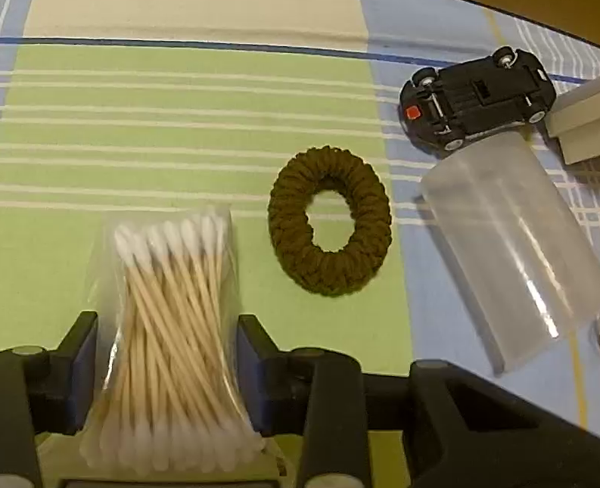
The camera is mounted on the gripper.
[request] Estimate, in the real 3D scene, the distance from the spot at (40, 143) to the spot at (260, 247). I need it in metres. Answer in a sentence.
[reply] The 3D distance between the spot at (40, 143) and the spot at (260, 247) comes to 0.087 metres.
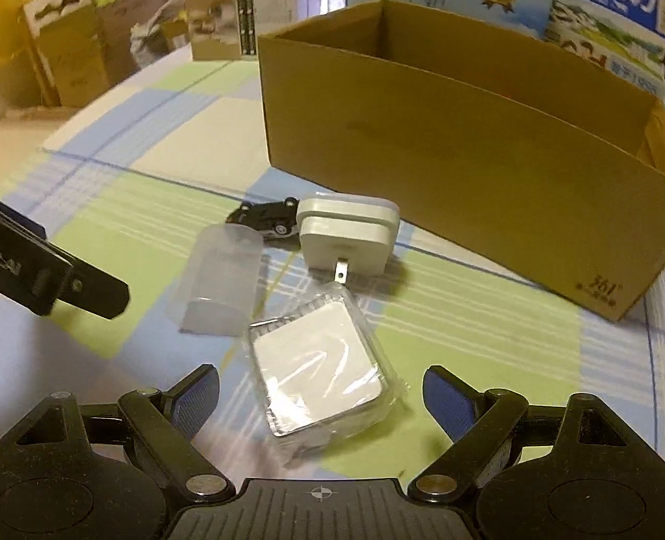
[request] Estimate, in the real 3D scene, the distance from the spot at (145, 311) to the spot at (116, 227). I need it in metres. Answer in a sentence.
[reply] The 3D distance between the spot at (145, 311) and the spot at (116, 227) comes to 0.104 metres.
